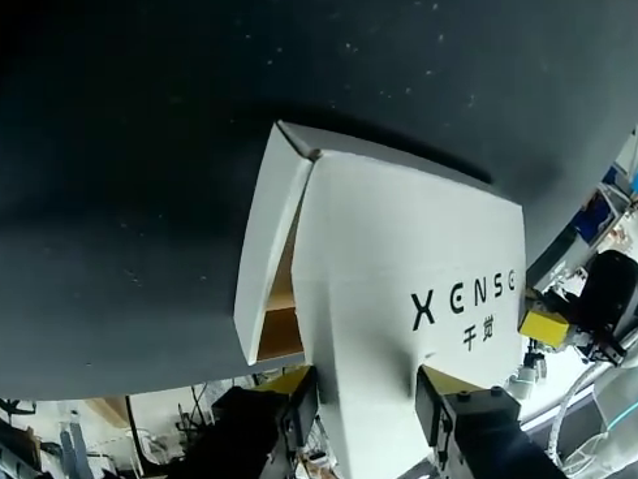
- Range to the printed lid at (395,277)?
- 10.2 cm.
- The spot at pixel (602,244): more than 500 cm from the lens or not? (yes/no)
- No.
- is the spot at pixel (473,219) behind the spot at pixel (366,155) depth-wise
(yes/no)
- Yes.
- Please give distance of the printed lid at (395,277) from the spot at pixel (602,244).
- 434.0 cm.
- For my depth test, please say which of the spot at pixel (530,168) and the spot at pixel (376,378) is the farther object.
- The spot at pixel (530,168).
